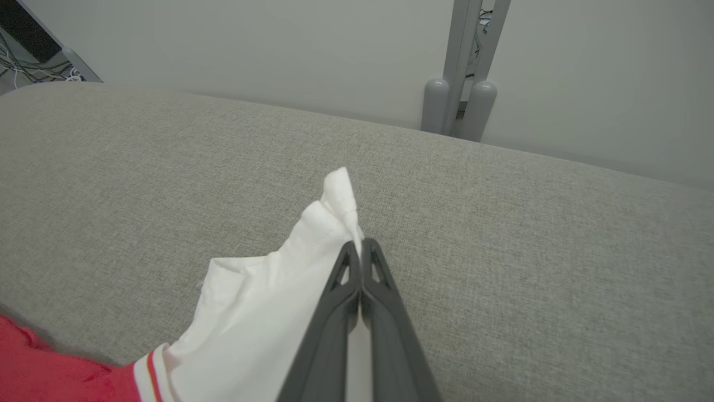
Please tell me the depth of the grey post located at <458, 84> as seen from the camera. The camera is 17.4 inches from the grey post located at <458, 84>.
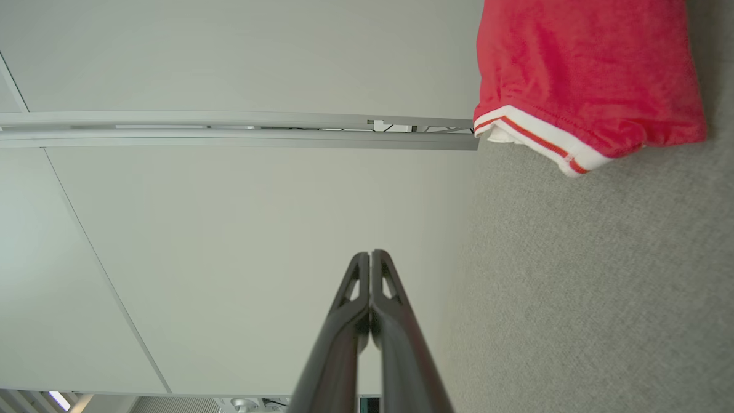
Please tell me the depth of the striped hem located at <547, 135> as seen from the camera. The camera is 6.5 inches from the striped hem located at <547, 135>.
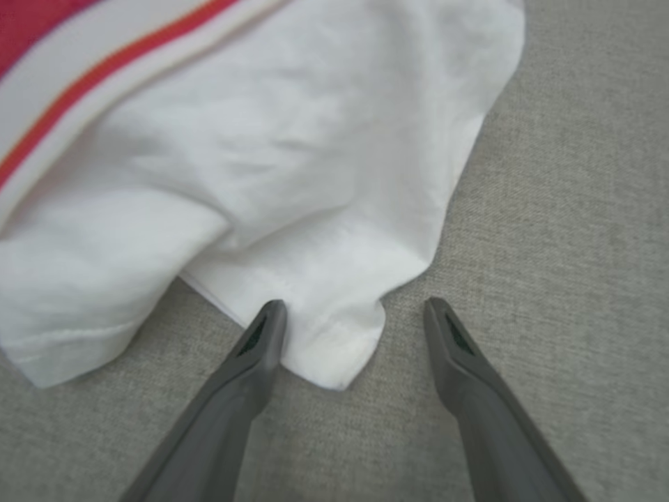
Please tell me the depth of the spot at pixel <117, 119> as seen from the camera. The camera is 2.9 inches from the spot at pixel <117, 119>.
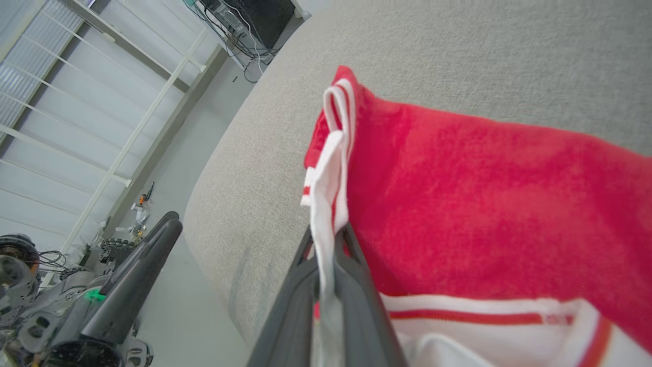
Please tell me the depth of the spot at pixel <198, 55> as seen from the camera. The camera is 79.0 inches from the spot at pixel <198, 55>.
